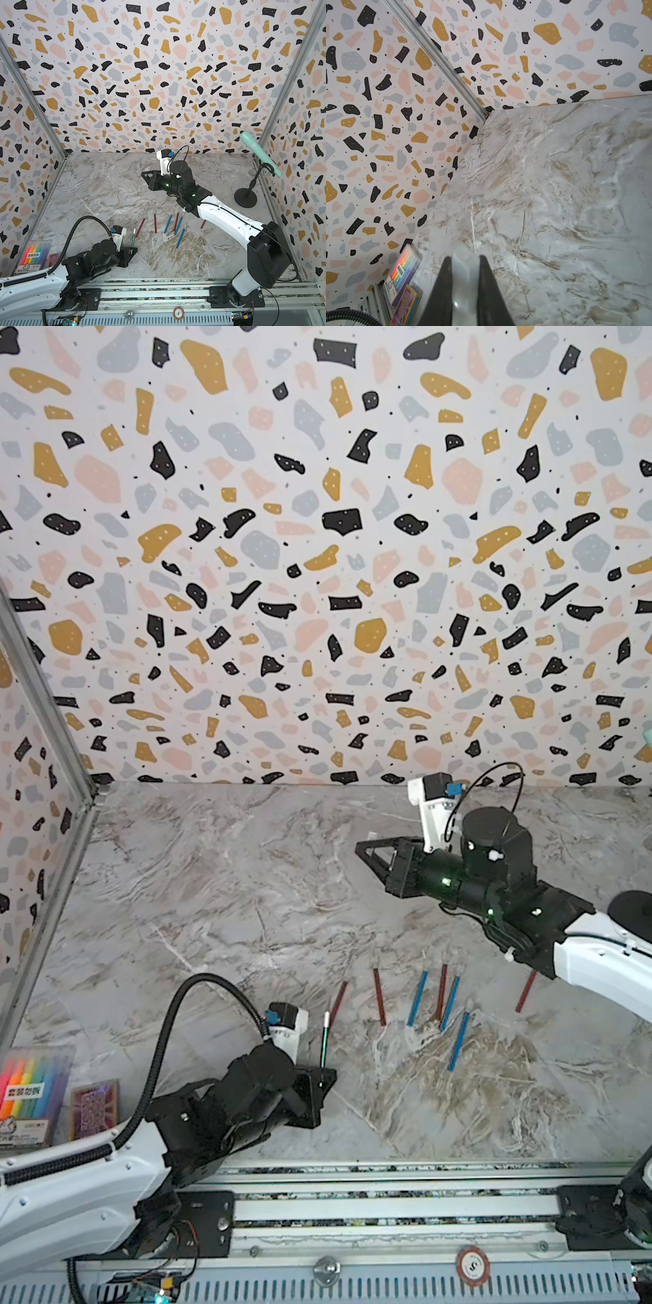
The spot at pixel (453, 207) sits fifty-seven centimetres from the camera.
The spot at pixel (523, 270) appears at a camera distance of thirty-six centimetres.
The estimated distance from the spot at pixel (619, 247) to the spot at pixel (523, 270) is sixteen centimetres.
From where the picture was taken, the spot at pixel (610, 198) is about thirty-five centimetres away.
